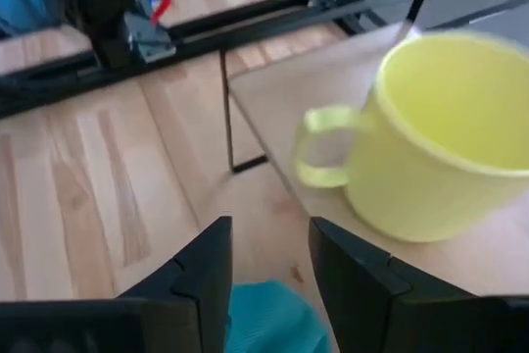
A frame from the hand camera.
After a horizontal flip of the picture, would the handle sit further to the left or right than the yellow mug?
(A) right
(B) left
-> (A) right
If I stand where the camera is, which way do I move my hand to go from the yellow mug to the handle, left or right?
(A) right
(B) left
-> (B) left
